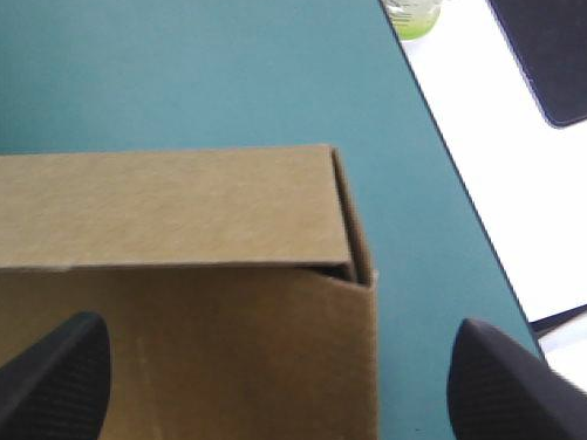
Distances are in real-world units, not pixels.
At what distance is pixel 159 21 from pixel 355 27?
122 mm

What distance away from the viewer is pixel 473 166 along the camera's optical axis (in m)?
0.494

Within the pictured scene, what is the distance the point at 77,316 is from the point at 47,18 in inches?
12.37

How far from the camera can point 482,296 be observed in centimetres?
30.2

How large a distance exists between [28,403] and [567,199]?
480 mm

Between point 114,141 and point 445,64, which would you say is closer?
point 114,141

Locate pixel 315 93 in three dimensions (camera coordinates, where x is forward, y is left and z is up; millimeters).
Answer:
(339, -13, 75)

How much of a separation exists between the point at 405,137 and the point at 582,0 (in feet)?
0.987

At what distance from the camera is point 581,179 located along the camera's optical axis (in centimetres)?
48.8

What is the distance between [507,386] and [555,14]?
1.637 feet

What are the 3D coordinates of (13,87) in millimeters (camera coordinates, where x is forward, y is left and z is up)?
(357, 175, 83)

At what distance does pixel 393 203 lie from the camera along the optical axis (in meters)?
0.317

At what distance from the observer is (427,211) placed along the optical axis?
1.030ft

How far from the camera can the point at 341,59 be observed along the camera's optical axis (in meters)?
0.342

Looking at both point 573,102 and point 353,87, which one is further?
point 573,102

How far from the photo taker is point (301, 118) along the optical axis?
337 mm

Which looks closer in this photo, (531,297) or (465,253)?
(465,253)

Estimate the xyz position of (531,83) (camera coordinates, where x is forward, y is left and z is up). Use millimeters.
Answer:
(503, -203, 117)

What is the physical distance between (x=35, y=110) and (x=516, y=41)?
0.395m

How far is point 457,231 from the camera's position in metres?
0.310

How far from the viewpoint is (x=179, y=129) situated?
0.344m
